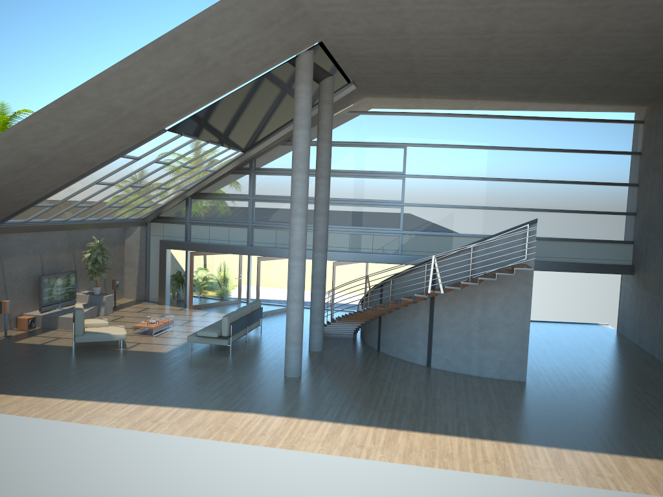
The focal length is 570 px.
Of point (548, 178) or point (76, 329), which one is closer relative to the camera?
point (76, 329)

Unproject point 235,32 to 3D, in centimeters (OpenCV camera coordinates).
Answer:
(-163, -365, 971)

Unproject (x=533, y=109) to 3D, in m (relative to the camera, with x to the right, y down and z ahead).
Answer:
(6.57, -4.53, 18.71)

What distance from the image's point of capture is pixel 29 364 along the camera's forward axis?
41.2ft

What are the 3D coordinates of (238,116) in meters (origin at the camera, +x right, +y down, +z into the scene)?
(-2.25, -3.20, 13.93)

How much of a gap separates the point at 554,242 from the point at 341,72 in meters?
8.72

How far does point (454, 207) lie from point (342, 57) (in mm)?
6699

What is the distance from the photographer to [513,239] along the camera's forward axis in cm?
1262

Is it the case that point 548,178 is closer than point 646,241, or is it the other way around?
point 646,241

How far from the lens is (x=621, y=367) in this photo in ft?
47.2

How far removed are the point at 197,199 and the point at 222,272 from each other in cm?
271

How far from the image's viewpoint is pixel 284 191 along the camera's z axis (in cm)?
1874

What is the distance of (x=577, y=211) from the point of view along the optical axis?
17832 mm

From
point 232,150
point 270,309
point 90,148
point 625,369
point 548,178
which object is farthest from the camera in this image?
point 270,309

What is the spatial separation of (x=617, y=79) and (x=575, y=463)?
32.2 feet

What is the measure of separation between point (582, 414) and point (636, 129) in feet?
35.1

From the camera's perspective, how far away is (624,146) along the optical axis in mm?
17733

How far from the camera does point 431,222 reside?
18.1 metres

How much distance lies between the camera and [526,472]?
27.4 ft

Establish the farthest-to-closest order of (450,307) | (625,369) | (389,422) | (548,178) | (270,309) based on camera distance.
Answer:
(270,309), (548,178), (625,369), (450,307), (389,422)

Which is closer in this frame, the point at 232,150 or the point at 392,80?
the point at 392,80

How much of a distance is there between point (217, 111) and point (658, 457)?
422 inches

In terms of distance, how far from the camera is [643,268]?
1686 centimetres
